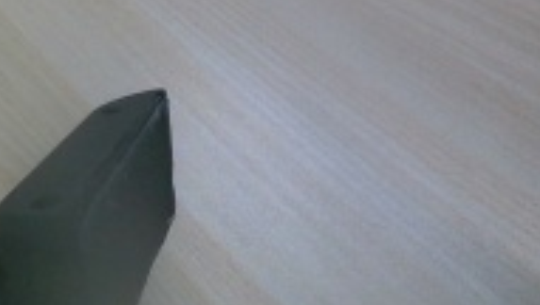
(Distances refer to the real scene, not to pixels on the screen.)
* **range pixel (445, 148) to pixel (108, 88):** 10.0 centimeters
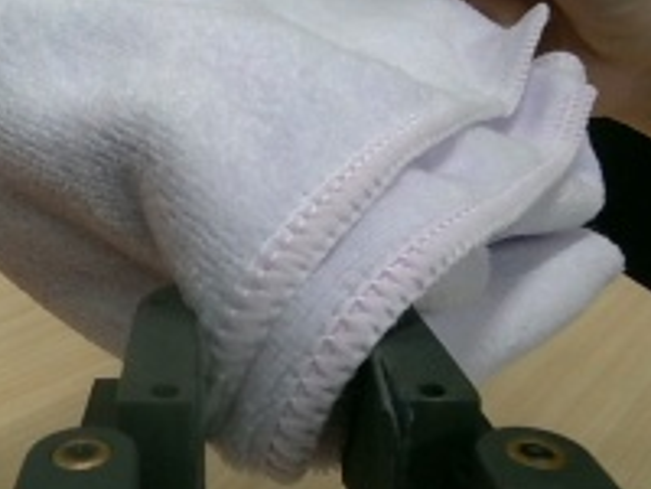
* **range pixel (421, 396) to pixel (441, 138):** 4.0 centimeters
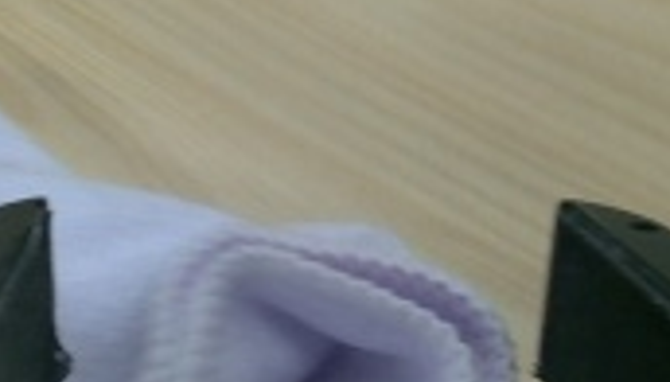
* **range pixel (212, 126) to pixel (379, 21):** 4.9 centimeters
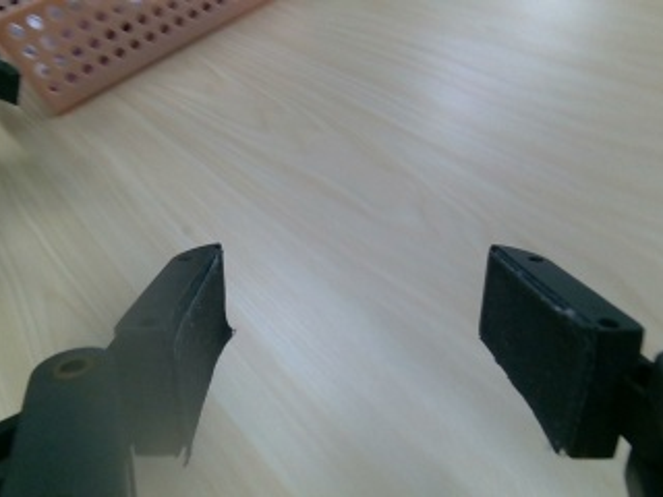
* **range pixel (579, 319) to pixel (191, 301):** 6.4 centimeters
